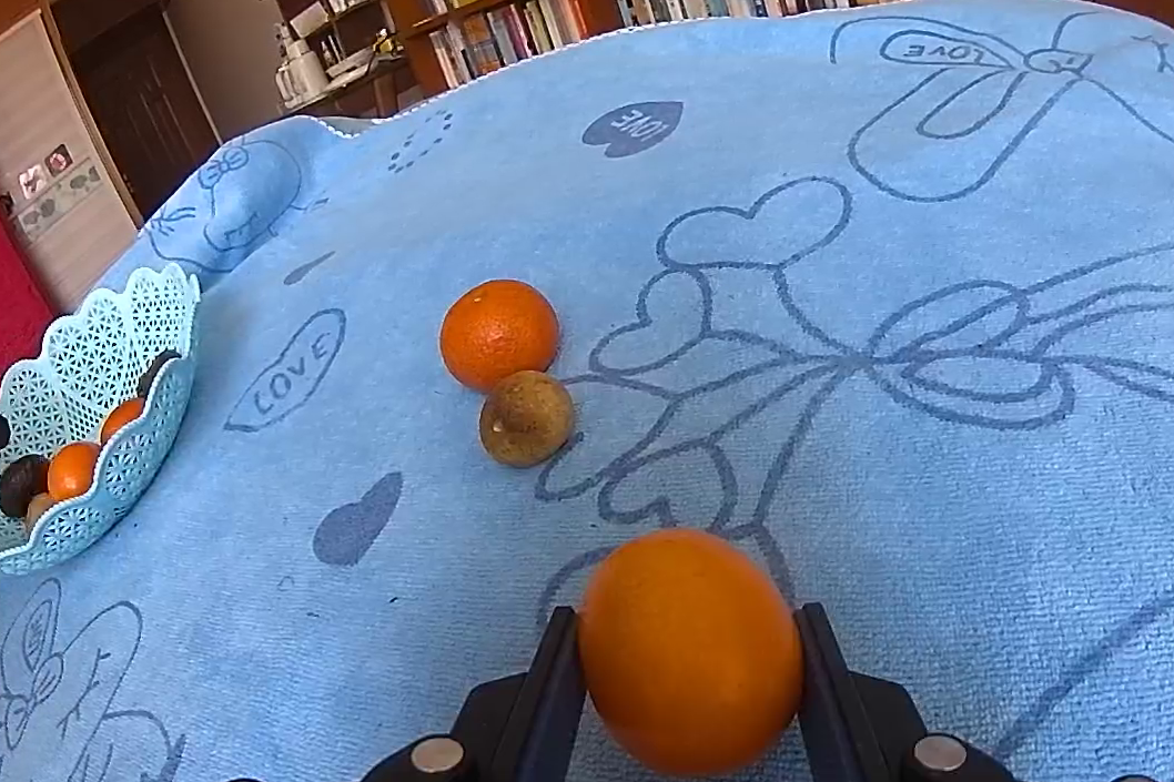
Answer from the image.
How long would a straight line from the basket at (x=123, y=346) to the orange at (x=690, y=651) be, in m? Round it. 0.43 m
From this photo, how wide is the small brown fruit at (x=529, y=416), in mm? 28 mm
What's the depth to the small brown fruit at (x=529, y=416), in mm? 185 mm
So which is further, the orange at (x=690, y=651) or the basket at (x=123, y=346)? the basket
